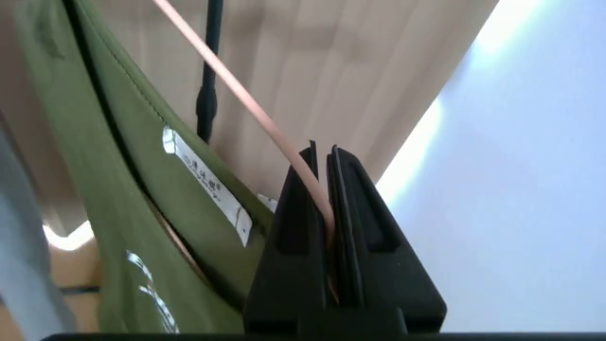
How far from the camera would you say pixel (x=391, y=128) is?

40.2 in

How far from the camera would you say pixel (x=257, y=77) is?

32.3 in

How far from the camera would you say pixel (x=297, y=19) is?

29.1 in

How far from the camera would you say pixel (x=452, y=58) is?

33.1 in

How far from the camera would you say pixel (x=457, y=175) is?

34.7 in

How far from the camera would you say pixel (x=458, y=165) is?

34.4 in

